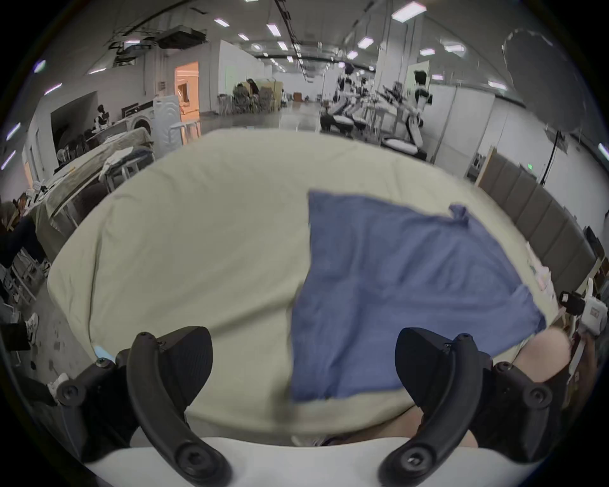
Work out how far the spot at pixel (299,327) is from the camera's viewpoint. Answer: 18.8 cm
camera to the spot at pixel (404,182) distance pls Answer: 56.0 cm
Verify: the spot at pixel (306,282) has smaller depth from the camera than the spot at pixel (233,97). Answer: yes
From the camera's viewpoint, is the spot at pixel (447,163) closer in than the spot at pixel (356,129)? Answer: yes
Along the viewing direction, how far away is the spot at pixel (258,360)? Answer: 15.7 cm
